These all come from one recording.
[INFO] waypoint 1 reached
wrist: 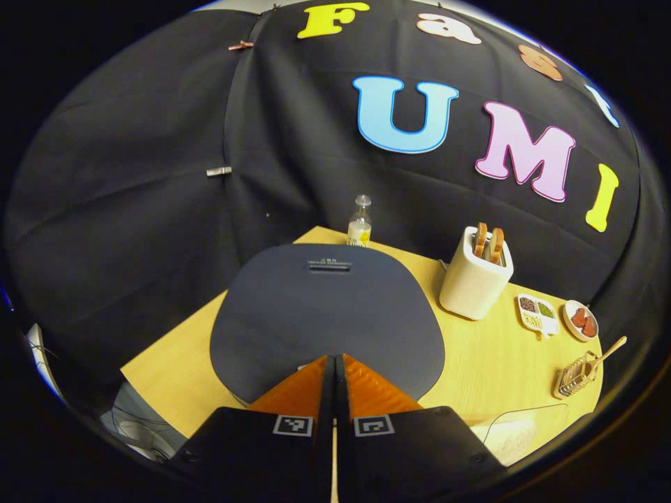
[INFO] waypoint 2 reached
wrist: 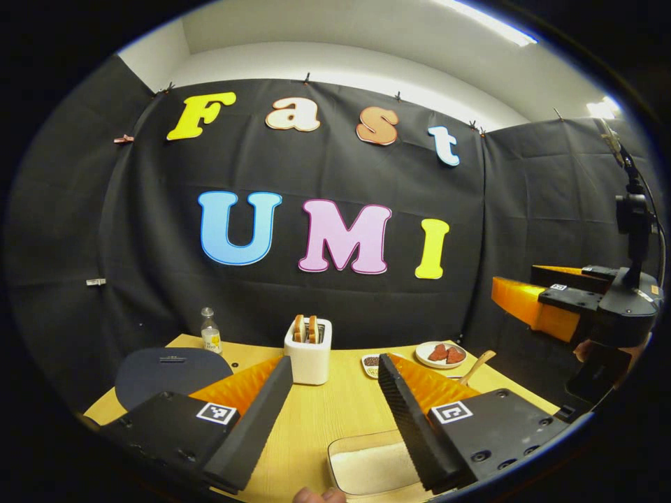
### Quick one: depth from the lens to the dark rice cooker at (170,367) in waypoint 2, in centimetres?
Approx. 29.2 cm

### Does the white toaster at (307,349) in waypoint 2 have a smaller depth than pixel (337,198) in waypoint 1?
Yep

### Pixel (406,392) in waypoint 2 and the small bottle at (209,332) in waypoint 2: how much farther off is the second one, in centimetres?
Approx. 52.9 cm

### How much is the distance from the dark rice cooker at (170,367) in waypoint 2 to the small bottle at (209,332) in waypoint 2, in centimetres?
Approx. 34.1 cm

